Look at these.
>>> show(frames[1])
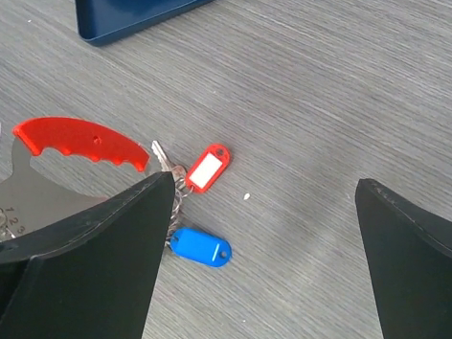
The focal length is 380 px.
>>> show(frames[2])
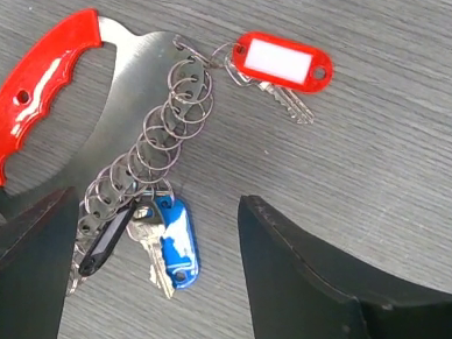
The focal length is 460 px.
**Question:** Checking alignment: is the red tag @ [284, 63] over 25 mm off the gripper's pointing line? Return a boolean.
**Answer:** True

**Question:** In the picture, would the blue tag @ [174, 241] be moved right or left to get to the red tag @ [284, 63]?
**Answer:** Right

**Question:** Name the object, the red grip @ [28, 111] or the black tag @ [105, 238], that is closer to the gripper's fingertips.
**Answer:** The black tag

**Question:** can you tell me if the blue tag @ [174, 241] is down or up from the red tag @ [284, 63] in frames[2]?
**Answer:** Down

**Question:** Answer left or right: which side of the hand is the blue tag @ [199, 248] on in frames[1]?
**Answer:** Left

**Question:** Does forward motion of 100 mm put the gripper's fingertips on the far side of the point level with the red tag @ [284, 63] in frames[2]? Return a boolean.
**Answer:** True

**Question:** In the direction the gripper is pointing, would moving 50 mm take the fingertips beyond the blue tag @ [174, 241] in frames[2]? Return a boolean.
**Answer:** True

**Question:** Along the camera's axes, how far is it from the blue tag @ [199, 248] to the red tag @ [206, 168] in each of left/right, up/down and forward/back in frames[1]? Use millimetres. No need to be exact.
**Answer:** Right: 3 mm, then up: 62 mm, then forward: 14 mm

